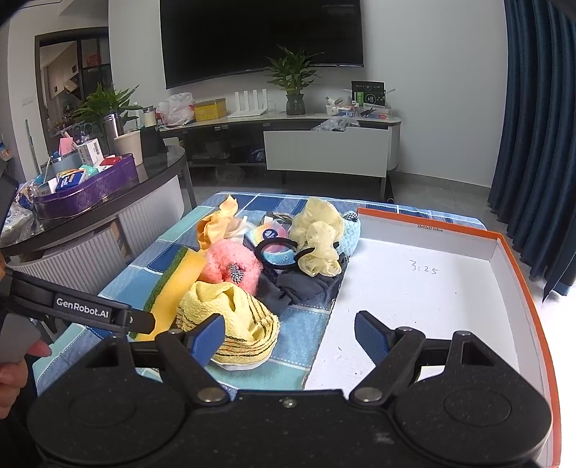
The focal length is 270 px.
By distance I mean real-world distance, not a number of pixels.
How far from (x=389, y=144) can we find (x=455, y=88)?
69.8 centimetres

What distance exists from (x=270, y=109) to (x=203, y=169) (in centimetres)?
63.7

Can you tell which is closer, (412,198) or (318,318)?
(318,318)

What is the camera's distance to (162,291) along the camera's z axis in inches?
8.62

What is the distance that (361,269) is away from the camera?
34.0cm

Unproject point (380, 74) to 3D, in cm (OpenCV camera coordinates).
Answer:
(53.6, -105.0, 126.0)

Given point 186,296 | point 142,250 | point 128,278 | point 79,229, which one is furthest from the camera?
point 142,250

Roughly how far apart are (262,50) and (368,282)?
5.220 ft

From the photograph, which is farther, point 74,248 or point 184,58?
point 184,58

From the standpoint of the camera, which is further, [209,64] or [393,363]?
[209,64]

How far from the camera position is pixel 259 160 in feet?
4.814

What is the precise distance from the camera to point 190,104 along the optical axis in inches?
58.95

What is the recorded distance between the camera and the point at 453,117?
125.4 cm

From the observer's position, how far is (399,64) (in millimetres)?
1187

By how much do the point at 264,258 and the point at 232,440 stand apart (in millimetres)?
275

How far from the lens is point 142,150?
2.499 ft

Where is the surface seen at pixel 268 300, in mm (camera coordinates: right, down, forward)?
(-23, 50, 280)

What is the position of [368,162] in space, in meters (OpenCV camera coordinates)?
(0.370, -0.427, 1.181)

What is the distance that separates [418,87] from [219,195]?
1.404 m

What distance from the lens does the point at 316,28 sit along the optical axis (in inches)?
43.95

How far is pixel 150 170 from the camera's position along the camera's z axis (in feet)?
2.116

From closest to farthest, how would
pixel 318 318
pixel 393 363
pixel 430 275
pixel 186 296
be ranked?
1. pixel 393 363
2. pixel 186 296
3. pixel 318 318
4. pixel 430 275

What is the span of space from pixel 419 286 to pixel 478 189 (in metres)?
1.638
